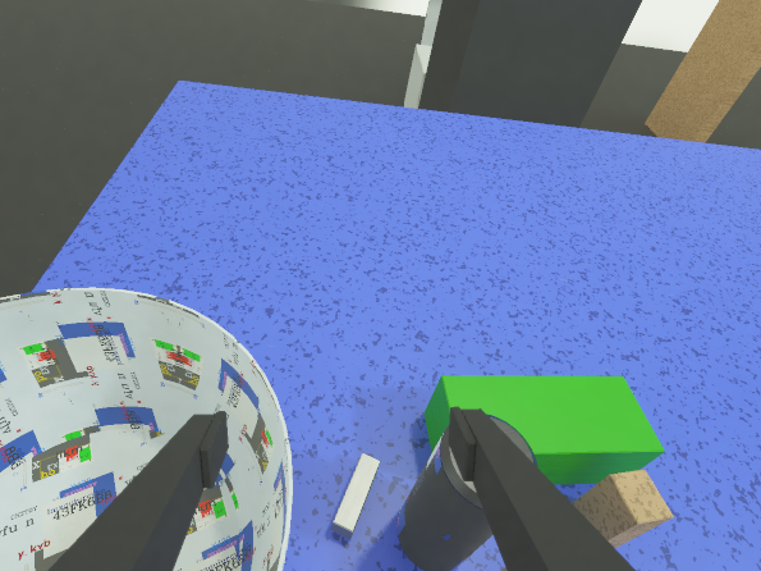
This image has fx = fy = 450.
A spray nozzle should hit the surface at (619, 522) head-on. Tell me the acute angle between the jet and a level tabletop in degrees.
0 degrees
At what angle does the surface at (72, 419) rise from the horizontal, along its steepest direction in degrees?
62 degrees
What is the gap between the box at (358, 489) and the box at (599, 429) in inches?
1.8in
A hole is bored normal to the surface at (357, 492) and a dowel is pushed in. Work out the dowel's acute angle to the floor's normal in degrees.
0 degrees
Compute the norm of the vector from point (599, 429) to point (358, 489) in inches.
7.3in
